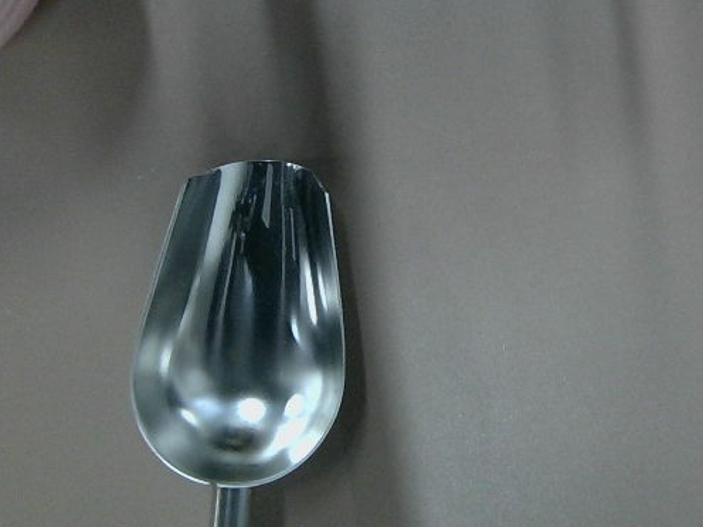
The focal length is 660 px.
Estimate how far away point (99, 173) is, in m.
0.328
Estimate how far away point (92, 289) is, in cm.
33.3
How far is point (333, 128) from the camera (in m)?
0.322
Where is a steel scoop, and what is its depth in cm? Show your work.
Pixel: (241, 316)
Opposite edges: (135, 358), (345, 358)
Apparent span = 345 - 135 = 210 px
Real span ≈ 9.5 cm
Depth = focal length * real span / apparent span = 660 * 9.5 / 210 = 29.9 cm
